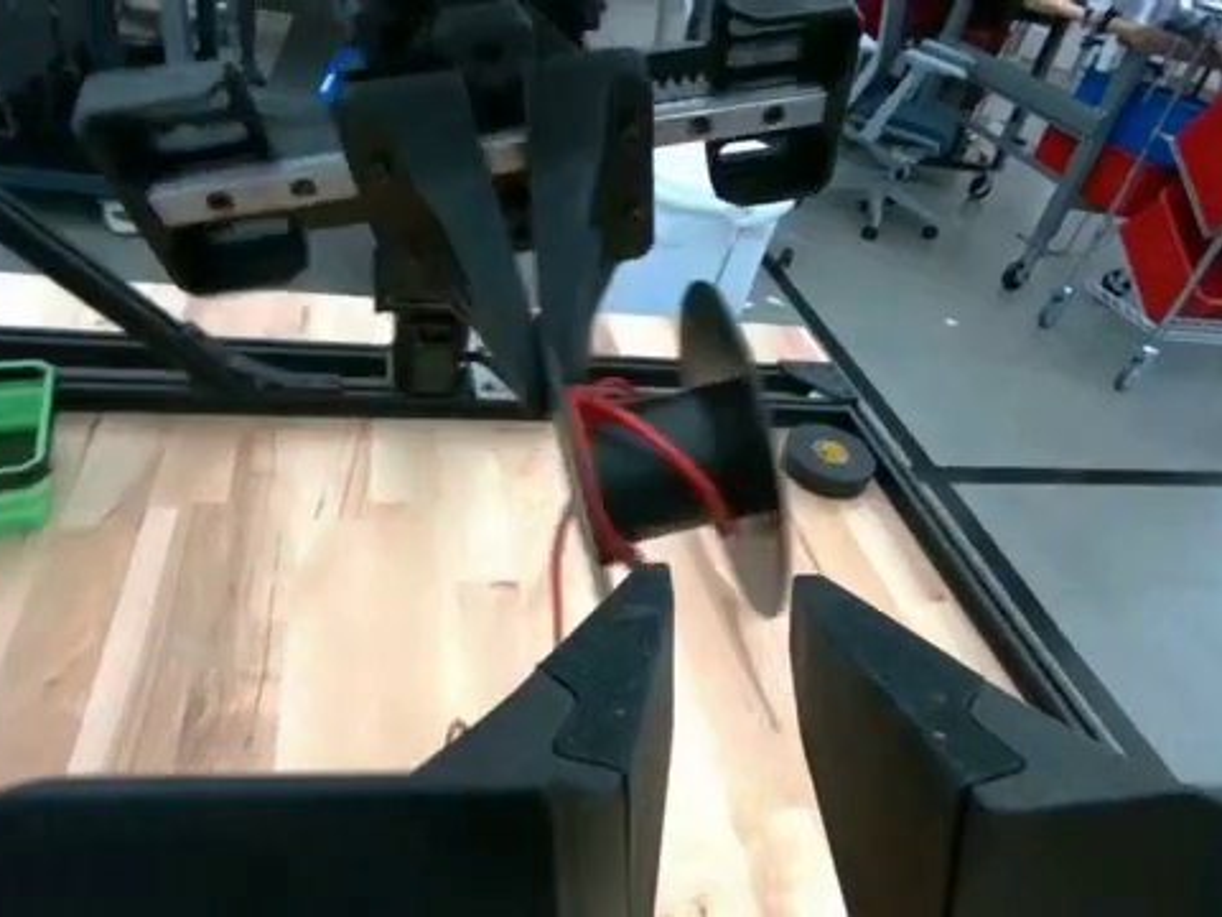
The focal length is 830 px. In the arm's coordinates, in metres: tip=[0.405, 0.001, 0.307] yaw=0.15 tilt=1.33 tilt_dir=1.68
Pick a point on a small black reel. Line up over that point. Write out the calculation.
Small black reel: pixel (709, 416)
Where the gripper would land: below the picture
Error right in the picture ≈ 0.000 m
Error up in the picture ≈ 0.052 m
Picture right, in the arm's axes = (cos(yaw), sin(yaw)) = (cos(0.15), sin(0.15)) = (0.989, 0.149)
Picture up, in the arm's axes = (-sin(yaw), cos(yaw)) = (-0.149, 0.989)
Move = error right × picture right + error up × picture up = 0.000 × (0.989, 0.149) + 0.052 × (-0.149, 0.989) = (-0.008, 0.051) m
New position = tip + move = (0.405, 0.001) + (-0.008, 0.051) = (0.397, 0.052) m
Length of the move = √((-0.008)² + 0.051²) = 0.052 m
Lined up already (within 0.02 m)? 0.052 ≥ 0.02, so no
